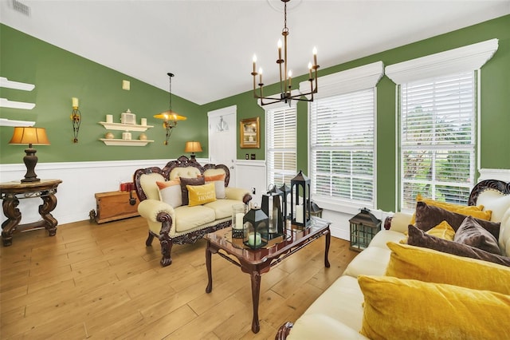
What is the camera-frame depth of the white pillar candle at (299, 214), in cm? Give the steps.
Edges: (299, 204), (299, 223)
Real size parallel to the image plane ≈ 19.1 cm
Apparent size = 223 - 204 = 19 px
Focal length ≈ 220 px
Depth = focal length × real size / apparent size = 220 × 19.1 / 19 = 221.2 cm
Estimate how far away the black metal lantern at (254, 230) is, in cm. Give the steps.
Edges: (256, 208), (256, 248)
Real size parallel to the image plane ≈ 33.6 cm
Apparent size = 248 - 208 = 40 px
Depth = focal length × real size / apparent size = 220 × 33.6 / 40 = 184.8 cm
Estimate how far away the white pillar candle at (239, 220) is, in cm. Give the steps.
Edges: (238, 212), (238, 229)
Real size parallel to the image plane ≈ 15.5 cm
Apparent size = 229 - 212 = 17 px
Depth = focal length × real size / apparent size = 220 × 15.5 / 17 = 200.6 cm
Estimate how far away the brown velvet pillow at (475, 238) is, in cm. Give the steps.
Edges: (453, 238), (502, 253)
Real size parallel to the image plane ≈ 26.6 cm
Apparent size = √((502 - 453)² + (253 - 238)²) = 51 px
Depth = focal length × real size / apparent size = 220 × 26.6 / 51 = 114.7 cm
